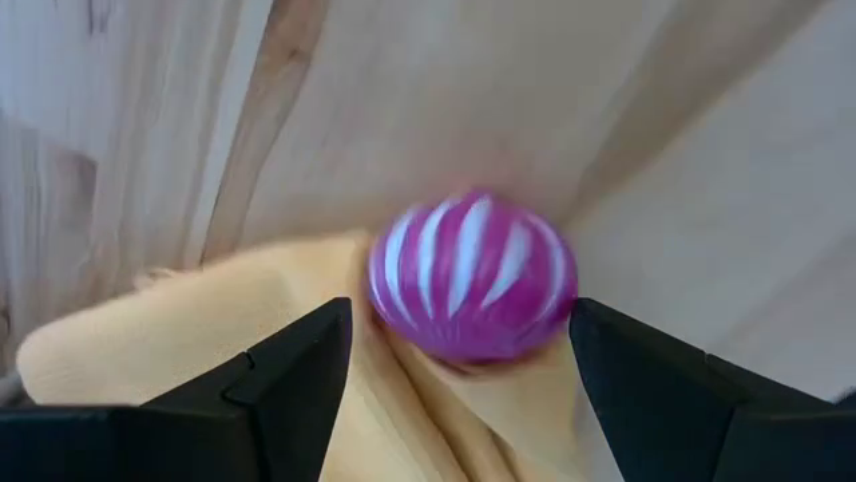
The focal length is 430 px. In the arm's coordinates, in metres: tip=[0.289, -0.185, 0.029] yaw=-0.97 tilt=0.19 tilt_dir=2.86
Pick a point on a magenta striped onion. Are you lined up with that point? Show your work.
Magenta striped onion: at (474, 268)
Spot straight below the gripper: (471, 321)
Gap right in the image ≈ 0.000 m
Gap up in the image ≈ 0.014 m
Image right, in the arm's axes = (cos(yaw), sin(yaw)) = (cos(-0.97), sin(-0.97)) = (0.565, -0.825)
Image up, in the arm's axes = (-sin(yaw), cos(yaw)) = (0.825, 0.565)
Move = gap right × image right + gap up × image up = 0.000 × (0.565, -0.825) + 0.014 × (0.825, 0.565) = (0.012, 0.008) m
Goal = tip + move = (0.289, -0.185) + (0.012, 0.008) = (0.301, -0.177) m
Length of the move = √(0.012² + 0.008²) = 0.014 m
Lined up (within 0.02 m)? 0.014 < 0.02, so yes
